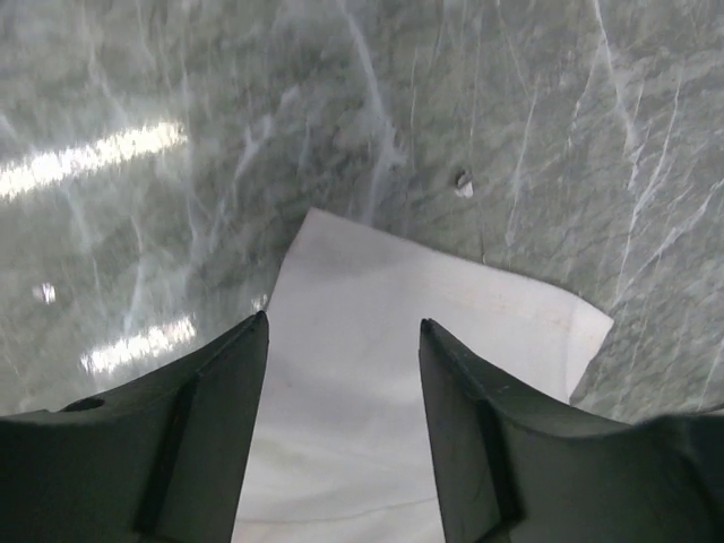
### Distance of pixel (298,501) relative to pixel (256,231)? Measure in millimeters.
145

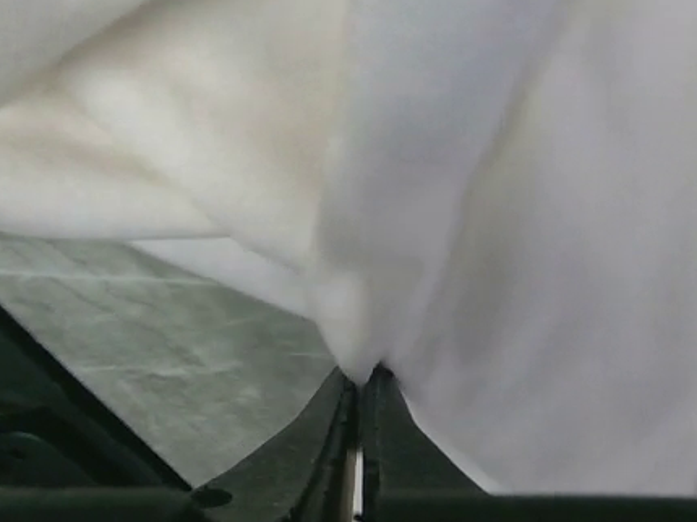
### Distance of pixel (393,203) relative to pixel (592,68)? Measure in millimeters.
47

